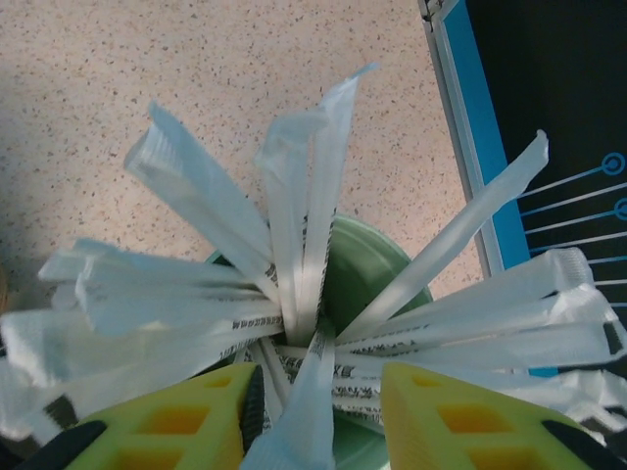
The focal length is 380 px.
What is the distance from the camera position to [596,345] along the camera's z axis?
95 mm

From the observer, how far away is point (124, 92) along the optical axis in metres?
0.292

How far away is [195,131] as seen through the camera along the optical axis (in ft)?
0.988

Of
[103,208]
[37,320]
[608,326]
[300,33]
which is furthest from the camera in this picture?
[300,33]

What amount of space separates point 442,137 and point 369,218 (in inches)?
4.57

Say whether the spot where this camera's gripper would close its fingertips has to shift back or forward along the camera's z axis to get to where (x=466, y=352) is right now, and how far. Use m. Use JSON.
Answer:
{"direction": "forward", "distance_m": 0.024}

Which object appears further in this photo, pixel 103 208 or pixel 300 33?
pixel 300 33

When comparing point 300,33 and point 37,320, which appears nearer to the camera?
point 37,320

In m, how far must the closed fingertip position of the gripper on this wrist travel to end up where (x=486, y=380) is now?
0.050

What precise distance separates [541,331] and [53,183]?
0.301 metres

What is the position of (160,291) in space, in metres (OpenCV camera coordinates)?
(-0.039, 0.013, 0.096)

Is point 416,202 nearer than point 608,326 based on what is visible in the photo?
No

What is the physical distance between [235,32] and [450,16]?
241 mm

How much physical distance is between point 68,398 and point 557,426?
89mm

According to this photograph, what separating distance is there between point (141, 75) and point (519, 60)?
1.117ft

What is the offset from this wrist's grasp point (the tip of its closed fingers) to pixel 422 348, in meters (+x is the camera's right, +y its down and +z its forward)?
(0.035, 0.002, 0.036)

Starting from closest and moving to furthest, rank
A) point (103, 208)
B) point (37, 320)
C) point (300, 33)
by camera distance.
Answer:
point (37, 320) < point (103, 208) < point (300, 33)

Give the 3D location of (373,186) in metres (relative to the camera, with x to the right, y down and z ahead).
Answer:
(0.052, -0.046, 0.337)

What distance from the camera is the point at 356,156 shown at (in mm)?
338

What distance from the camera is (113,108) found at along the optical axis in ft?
0.941

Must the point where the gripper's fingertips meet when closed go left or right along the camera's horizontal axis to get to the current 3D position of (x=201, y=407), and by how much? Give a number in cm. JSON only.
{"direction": "left", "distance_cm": 2.2}

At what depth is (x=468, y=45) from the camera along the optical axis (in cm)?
41.1

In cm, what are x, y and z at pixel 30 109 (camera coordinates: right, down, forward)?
(-20.3, -9.3, 27.1)

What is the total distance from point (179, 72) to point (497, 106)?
0.312 meters

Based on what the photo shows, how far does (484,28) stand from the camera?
39.9 centimetres

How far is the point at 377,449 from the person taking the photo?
5.84 inches

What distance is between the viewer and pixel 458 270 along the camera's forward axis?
34.9 cm
